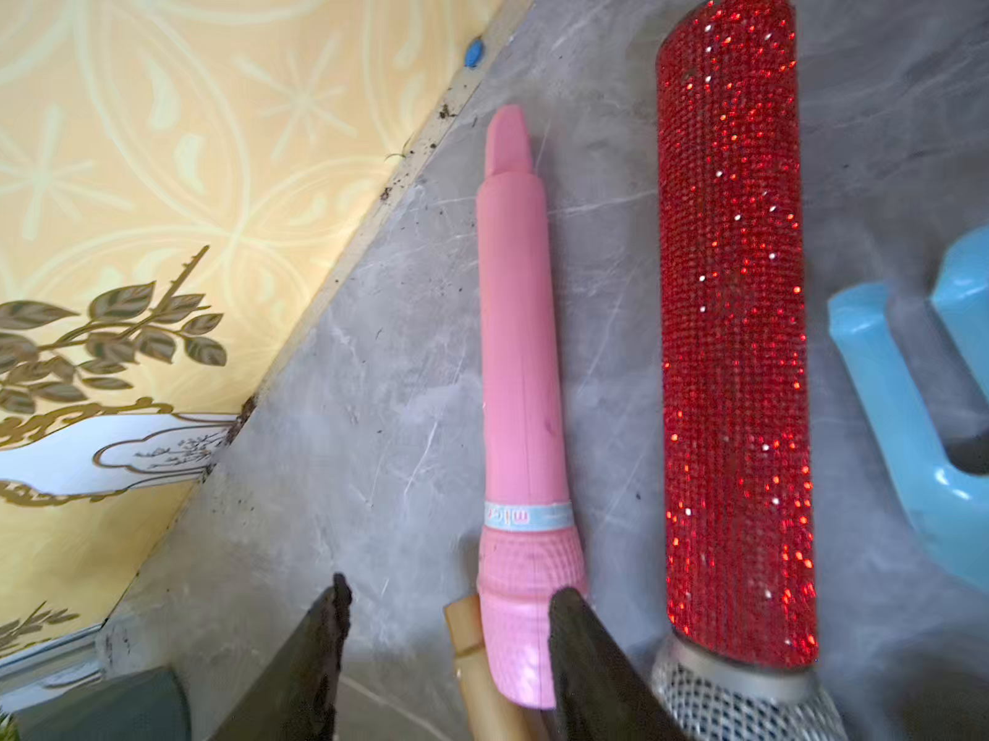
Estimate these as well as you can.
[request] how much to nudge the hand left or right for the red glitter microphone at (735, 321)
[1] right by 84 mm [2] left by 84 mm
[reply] 1
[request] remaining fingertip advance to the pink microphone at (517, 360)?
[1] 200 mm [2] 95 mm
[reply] 2
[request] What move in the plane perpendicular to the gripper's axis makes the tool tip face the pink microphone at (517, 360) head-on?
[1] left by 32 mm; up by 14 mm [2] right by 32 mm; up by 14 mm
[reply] 2
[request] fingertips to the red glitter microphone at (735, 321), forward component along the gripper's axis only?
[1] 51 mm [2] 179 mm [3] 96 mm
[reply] 1
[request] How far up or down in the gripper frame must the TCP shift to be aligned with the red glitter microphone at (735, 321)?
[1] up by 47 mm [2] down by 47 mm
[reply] 1
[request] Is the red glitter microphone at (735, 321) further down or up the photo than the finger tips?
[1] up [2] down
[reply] 1
